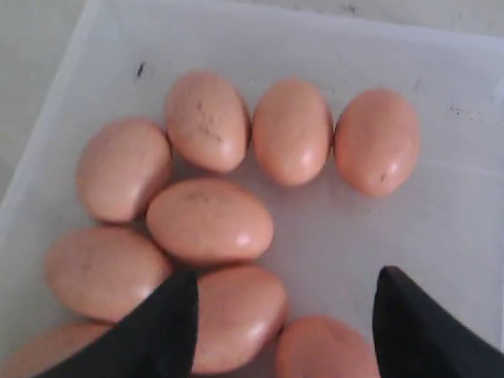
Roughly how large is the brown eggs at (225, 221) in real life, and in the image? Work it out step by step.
Actual size ≈ 5.6 cm
Edges: (146, 221), (272, 221)
Size in the image = 272 - 146 = 126 px
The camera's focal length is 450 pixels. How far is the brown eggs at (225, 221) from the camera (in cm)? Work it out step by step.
Depth = focal length × actual size / size in the image = 450 × 5.6 / 126 = 20.0 cm
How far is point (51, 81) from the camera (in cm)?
26.9
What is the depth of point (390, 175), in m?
0.21
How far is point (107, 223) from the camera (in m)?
0.21
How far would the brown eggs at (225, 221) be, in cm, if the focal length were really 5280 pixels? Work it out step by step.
Depth = focal length × actual size / size in the image = 5280 × 5.6 / 126 = 234.7 cm
